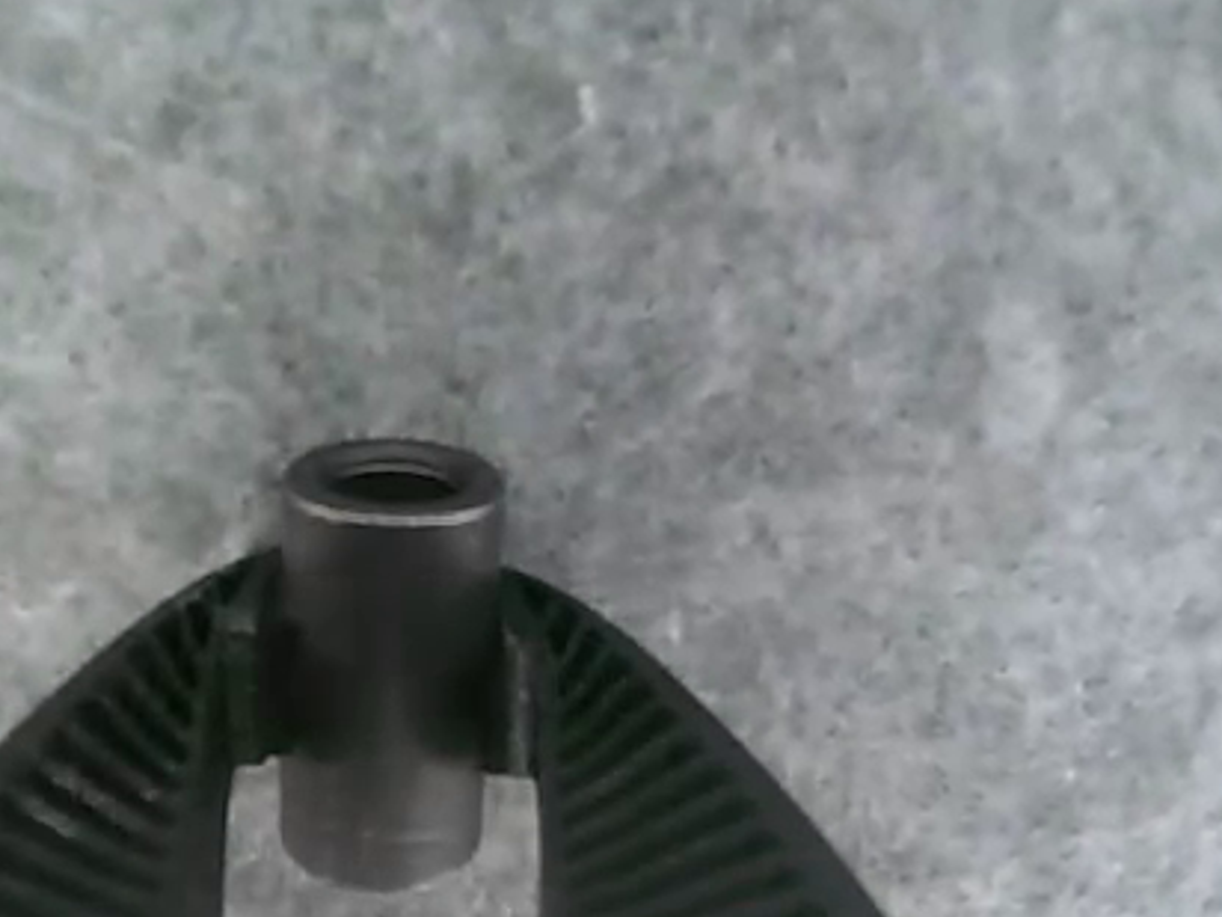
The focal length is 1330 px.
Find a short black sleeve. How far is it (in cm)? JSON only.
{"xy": [387, 535], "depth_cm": 10.6}
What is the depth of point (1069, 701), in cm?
13.3
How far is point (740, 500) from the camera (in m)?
0.126
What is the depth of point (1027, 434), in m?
0.126
